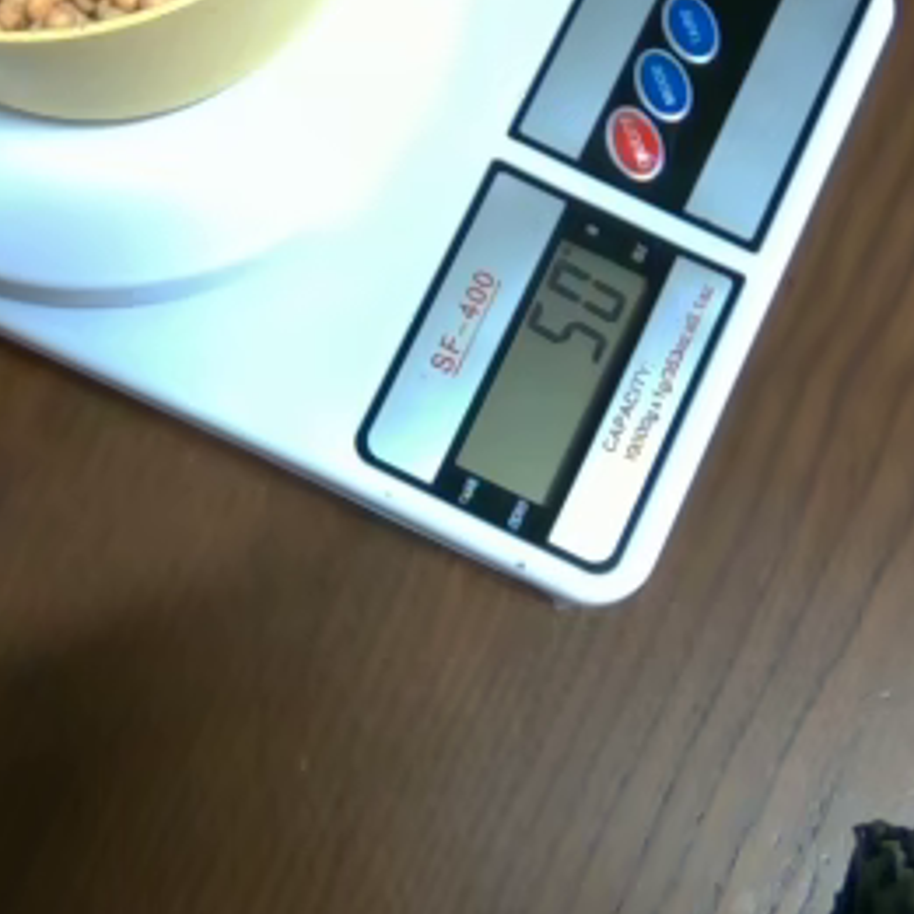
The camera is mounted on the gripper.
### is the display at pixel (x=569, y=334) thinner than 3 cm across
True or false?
true

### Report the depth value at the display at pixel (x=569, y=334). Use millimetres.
223 mm

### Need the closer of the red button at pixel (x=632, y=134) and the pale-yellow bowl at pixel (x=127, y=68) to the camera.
the pale-yellow bowl

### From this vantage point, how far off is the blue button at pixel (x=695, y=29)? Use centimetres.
23.4 cm

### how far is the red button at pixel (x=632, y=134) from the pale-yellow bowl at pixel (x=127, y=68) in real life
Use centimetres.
10.4 cm

